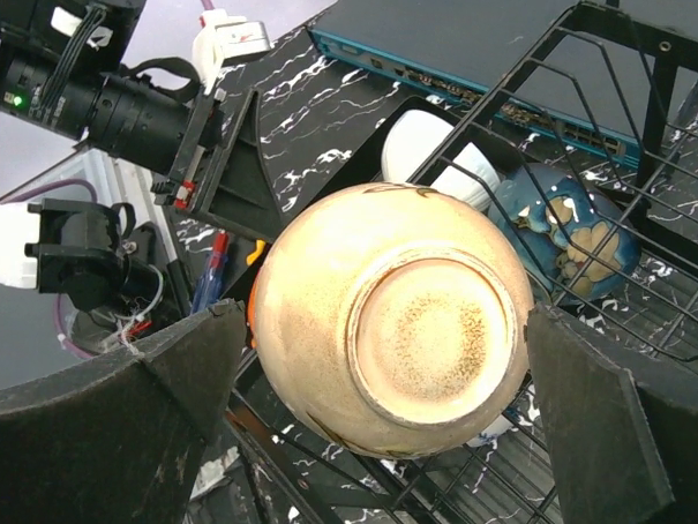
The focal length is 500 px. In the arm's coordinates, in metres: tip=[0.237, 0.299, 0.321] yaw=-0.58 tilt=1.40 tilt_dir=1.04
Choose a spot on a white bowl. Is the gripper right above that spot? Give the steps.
White bowl: at (419, 132)
Spot straight below the gripper: (381, 311)
Offset right in the picture ≈ -0.023 m, after correcting for the viewing angle (in raw pixels, the point is right of the landing spot)
Offset up in the picture ≈ 0.225 m
Picture right, in the arm's axes = (cos(yaw), sin(yaw)) = (cos(-0.58), sin(-0.58)) = (0.836, -0.548)
Picture up, in the arm's axes = (-sin(yaw), cos(yaw)) = (0.548, 0.836)
Move = offset right × picture right + offset up × picture up = -0.023 × (0.836, -0.548) + 0.225 × (0.548, 0.836) = (0.104, 0.201) m
New position = tip + move = (0.237, 0.299) + (0.104, 0.201) = (0.341, 0.500) m
Distance to move = √(0.104² + 0.201²) = 0.226 m
Lined up (within 0.02 m)? 0.226 ≥ 0.02, so no
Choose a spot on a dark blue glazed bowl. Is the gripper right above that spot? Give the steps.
Dark blue glazed bowl: at (588, 224)
Spot straight below the gripper: (381, 311)
Offset right in the picture ≈ 0.090 m
Offset up in the picture ≈ 0.125 m
Picture right, in the arm's axes = (cos(yaw), sin(yaw)) = (cos(-0.58), sin(-0.58)) = (0.836, -0.548)
Picture up, in the arm's axes = (-sin(yaw), cos(yaw)) = (0.548, 0.836)
Move = offset right × picture right + offset up × picture up = 0.090 × (0.836, -0.548) + 0.125 × (0.548, 0.836) = (0.144, 0.055) m
New position = tip + move = (0.237, 0.299) + (0.144, 0.055) = (0.381, 0.354) m
Distance to move = √(0.144² + 0.055²) = 0.154 m
Lined up (within 0.02 m)? 0.154 ≥ 0.02, so no
